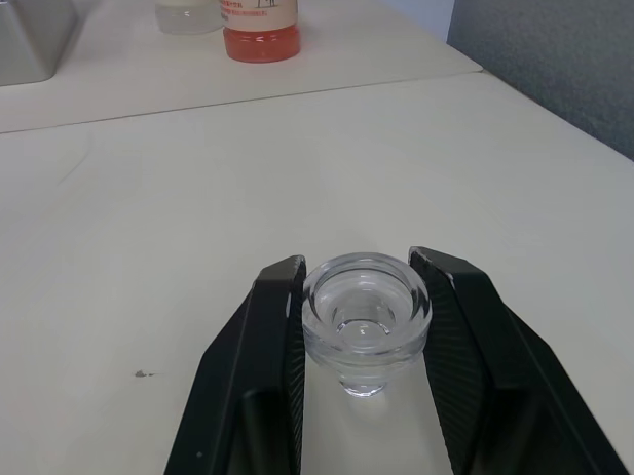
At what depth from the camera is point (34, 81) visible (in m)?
0.292

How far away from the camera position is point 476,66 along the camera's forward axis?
1.062ft

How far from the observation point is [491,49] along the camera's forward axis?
370 mm

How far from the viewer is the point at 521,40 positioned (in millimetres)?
336

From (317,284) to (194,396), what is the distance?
0.037 metres

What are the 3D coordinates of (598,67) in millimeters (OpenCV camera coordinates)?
(197, -120, 276)

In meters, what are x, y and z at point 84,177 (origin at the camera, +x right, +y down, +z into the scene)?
(-0.120, -0.031, 0.207)

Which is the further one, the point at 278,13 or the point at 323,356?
the point at 278,13

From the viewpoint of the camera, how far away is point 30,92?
282 millimetres

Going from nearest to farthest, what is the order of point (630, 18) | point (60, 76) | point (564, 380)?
point (564, 380), point (630, 18), point (60, 76)

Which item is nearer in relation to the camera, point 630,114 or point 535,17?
point 630,114

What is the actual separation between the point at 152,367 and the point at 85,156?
14.9 cm

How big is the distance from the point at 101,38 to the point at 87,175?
0.762 ft

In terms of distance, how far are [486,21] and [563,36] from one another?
0.306 ft

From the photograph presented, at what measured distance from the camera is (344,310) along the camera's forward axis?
0.299 ft

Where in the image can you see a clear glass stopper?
(366,316)

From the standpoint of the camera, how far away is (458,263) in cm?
8.4

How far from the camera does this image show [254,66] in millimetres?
317
